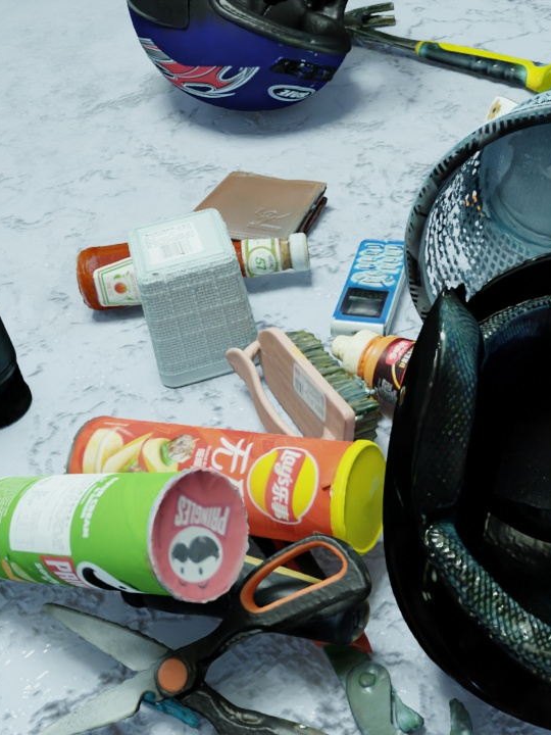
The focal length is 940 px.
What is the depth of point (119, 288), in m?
0.814
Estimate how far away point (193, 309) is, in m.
0.725
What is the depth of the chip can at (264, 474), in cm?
62.6
